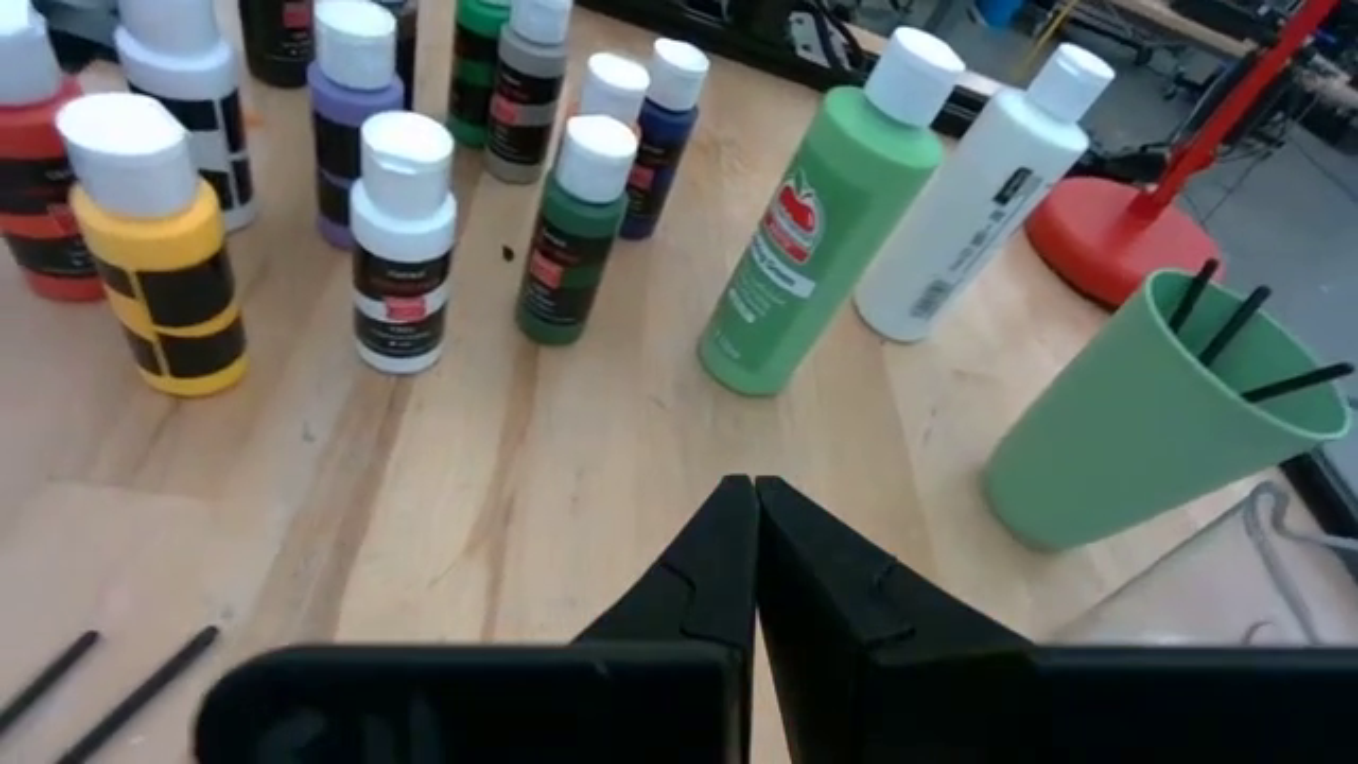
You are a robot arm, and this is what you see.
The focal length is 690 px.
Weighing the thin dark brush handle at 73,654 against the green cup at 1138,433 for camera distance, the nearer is the thin dark brush handle.
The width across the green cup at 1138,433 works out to 0.080m.
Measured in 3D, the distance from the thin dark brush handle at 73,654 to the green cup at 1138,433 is 0.357m.
